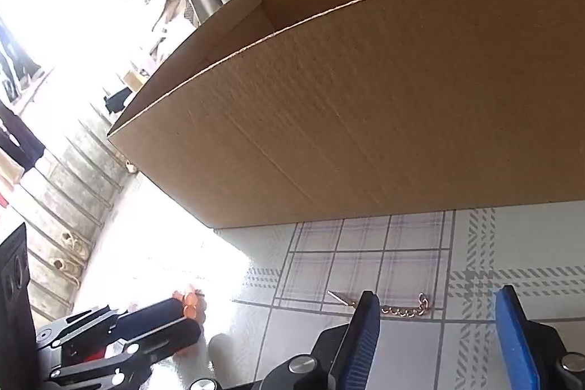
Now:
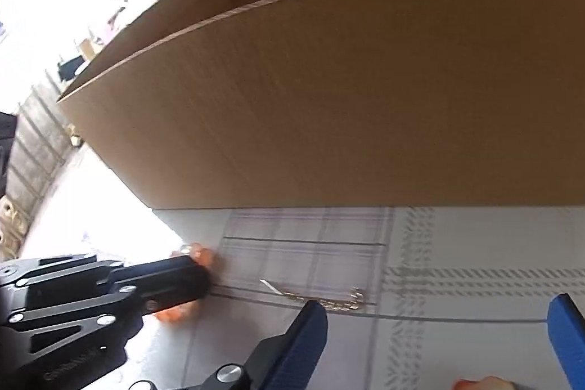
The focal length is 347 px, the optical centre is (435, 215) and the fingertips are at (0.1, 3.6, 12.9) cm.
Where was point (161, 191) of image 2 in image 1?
[221, 211]
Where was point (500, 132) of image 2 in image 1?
[554, 129]
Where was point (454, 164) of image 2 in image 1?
[511, 165]
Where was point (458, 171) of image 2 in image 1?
[516, 171]
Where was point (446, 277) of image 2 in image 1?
[512, 278]
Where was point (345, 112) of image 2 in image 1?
[396, 124]
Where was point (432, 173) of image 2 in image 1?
[490, 175]
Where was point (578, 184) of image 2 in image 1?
out of view
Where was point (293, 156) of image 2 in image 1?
[350, 171]
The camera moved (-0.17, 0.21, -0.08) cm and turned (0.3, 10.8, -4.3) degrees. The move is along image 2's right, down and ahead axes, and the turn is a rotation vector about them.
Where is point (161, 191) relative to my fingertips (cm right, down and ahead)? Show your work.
Same point in image 1: (221, 211)
Lens distortion: too large to triangulate
Estimated depth ≈ 16.6 cm
Right of the camera ≈ -17.1 cm
Down from the camera ≈ -1.5 cm
From the fingertips = (right, down, depth) - fingertips = (-17.1, -1.5, 16.6) - (0.1, 3.6, 12.9) = (-17.2, -5.1, 3.7) cm
Between the fingers? no
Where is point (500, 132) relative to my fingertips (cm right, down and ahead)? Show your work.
Same point in image 1: (554, 129)
Lens distortion: too large to triangulate
Estimated depth ≈ 12.1 cm
Right of the camera ≈ 2.4 cm
Down from the camera ≈ -3.0 cm
From the fingertips = (right, down, depth) - fingertips = (2.4, -3.0, 12.1) - (0.1, 3.6, 12.9) = (2.3, -6.6, -0.8) cm
Between the fingers? no
